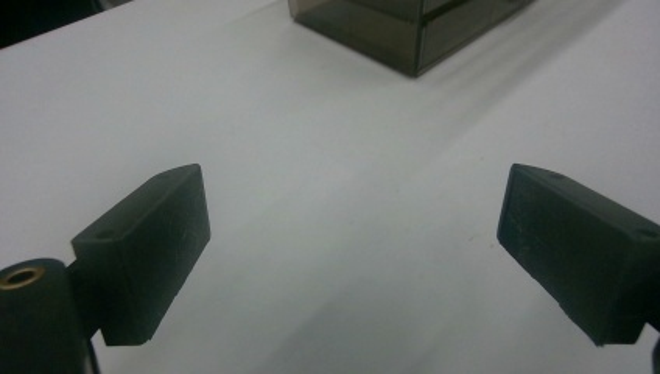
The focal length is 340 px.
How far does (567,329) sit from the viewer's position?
115mm

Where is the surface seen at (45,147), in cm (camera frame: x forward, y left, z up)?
(20.6, 17.5, 2.5)

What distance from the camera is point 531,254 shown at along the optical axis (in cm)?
8.2

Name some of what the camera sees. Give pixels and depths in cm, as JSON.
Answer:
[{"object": "box", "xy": [413, 31], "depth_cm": 19.2}]

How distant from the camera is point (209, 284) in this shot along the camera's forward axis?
0.137m

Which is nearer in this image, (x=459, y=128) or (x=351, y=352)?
(x=351, y=352)

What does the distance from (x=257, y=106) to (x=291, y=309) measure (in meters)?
0.132

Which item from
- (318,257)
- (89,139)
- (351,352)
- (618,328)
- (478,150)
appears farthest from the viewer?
(89,139)

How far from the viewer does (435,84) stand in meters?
0.210

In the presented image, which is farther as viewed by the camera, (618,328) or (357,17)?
(357,17)

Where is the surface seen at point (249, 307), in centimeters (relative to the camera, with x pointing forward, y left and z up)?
(13.0, 3.1, -4.6)

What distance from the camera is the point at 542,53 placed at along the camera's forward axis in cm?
22.2

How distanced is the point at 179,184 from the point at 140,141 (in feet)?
0.477

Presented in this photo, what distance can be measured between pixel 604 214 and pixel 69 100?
0.301 metres

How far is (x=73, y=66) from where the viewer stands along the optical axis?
0.270 meters

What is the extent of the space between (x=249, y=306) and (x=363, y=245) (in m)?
0.051

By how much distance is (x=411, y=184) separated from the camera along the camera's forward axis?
0.531ft

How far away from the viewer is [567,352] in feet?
0.361
